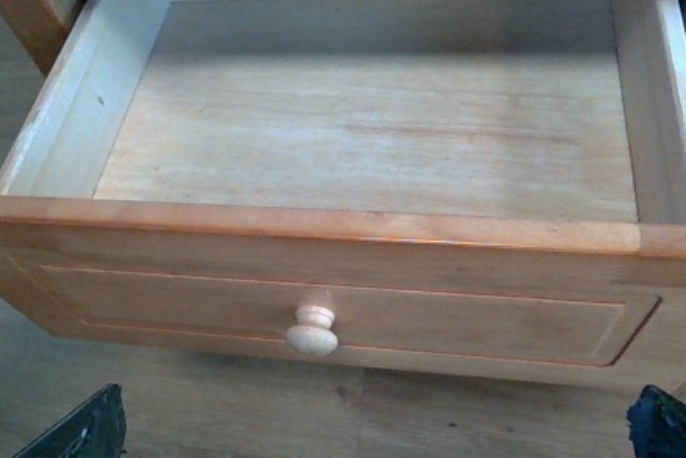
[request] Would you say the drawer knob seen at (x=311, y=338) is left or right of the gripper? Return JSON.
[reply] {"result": "left"}
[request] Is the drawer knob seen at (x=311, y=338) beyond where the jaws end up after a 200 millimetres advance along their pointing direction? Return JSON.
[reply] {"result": false}
